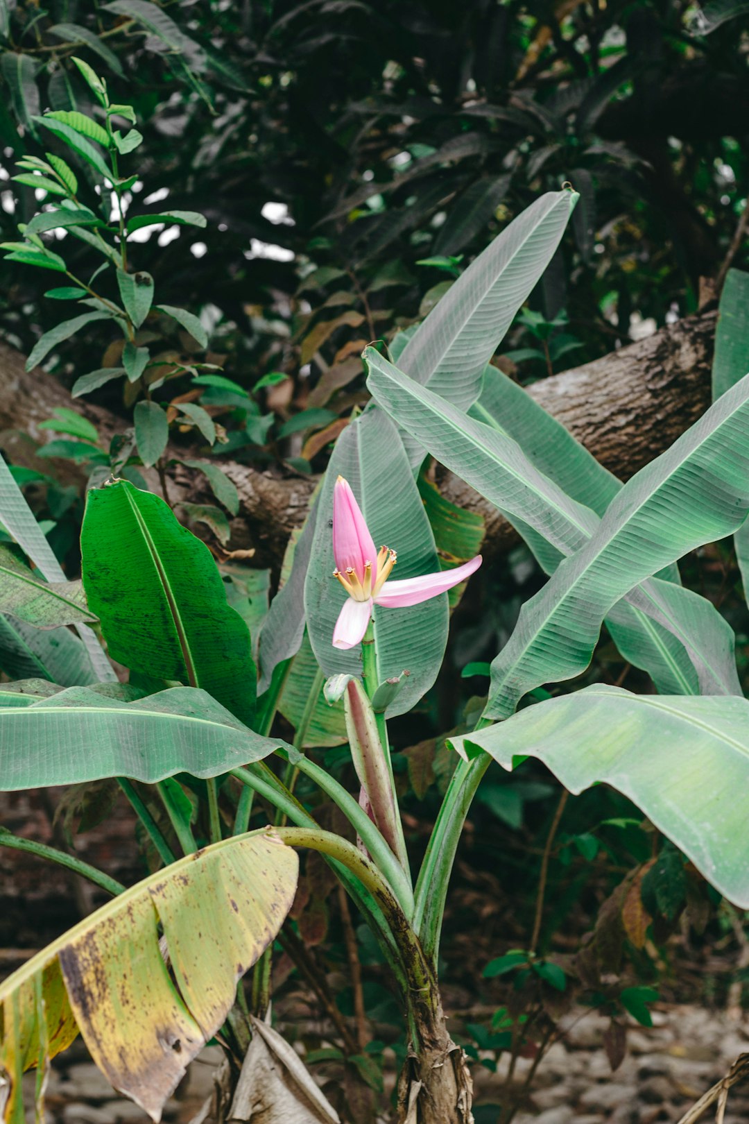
Camera-to-banana plant stem near (147, 821) range? Roughly is fine.
Approximately 115cm.
Determine whether the green stem near (384, 739) or the small green leaf near (61, 335) is closer to the camera.
The green stem.
please estimate depth for the narrow green leaf near (164, 598)
Roughly is fine.
Approximately 106cm.
